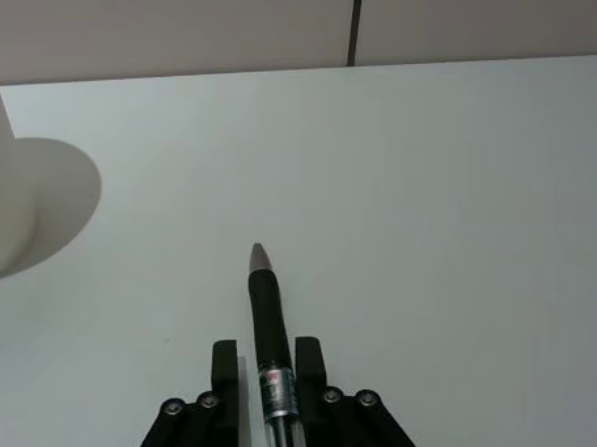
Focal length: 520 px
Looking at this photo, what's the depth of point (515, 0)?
29.1 centimetres
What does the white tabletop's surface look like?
plain and smooth
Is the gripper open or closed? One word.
Open
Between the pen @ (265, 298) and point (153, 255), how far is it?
6.2 centimetres
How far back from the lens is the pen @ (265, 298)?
18.8 centimetres
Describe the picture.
A pen with a dark grip and a clear barrel lies on a white surface between black gripper fingers, with part of a white object and its shadow at the left edge.
